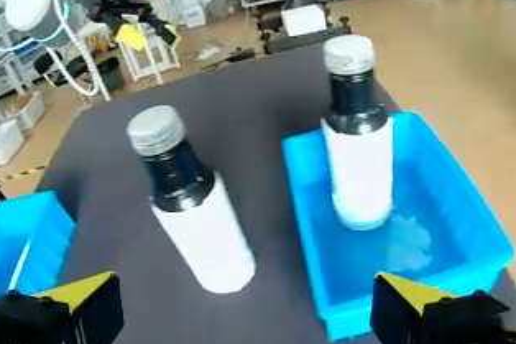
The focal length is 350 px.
For the bottle near (191, 204), the width is 60 mm.
The segment joining the bottle near (191, 204) and the cap near (155, 130) has a length of 67 mm.
